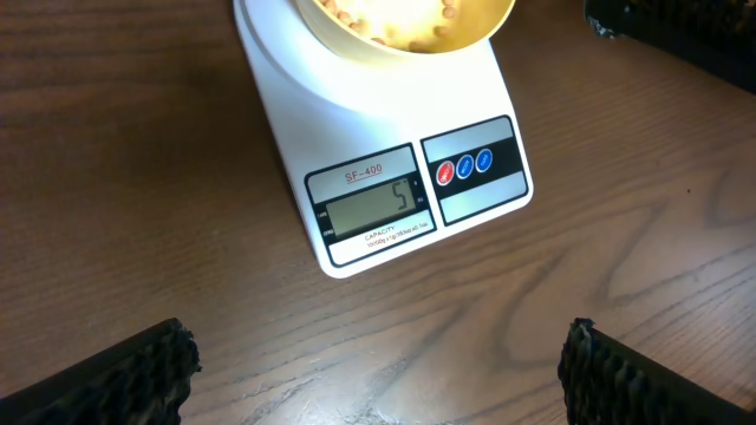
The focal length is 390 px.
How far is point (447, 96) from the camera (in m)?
0.236
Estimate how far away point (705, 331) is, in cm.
31.1
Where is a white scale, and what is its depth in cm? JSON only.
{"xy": [397, 135], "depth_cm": 22.5}
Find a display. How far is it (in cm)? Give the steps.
Pixel: (384, 201)
Edge pixels: (331, 220), (412, 192)
Size in pixels = sqrt((412 - 331)^2 + (220 - 192)^2) = 86 px
Actual size ≈ 5.1 cm
Depth = focal length * actual size / size in pixels = 390 * 5.1 / 86 = 23.1 cm
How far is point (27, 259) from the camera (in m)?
0.187
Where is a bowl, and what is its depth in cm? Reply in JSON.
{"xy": [487, 19], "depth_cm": 19.3}
